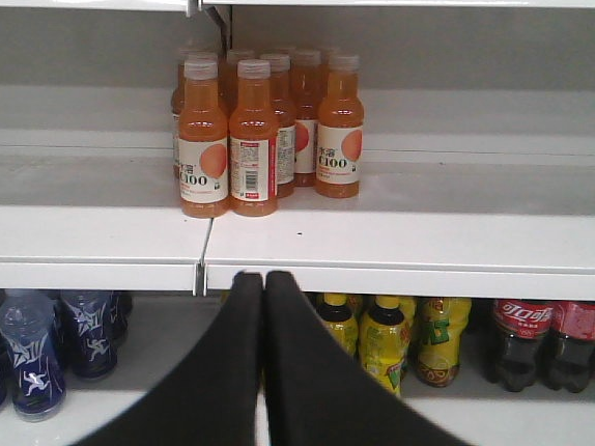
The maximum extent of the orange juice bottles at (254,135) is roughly 19.9 centimeters.
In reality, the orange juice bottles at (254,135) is 5.8 centimeters wide.
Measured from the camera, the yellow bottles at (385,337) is 67.1 centimeters away.
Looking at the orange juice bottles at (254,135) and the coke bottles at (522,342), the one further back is the coke bottles.
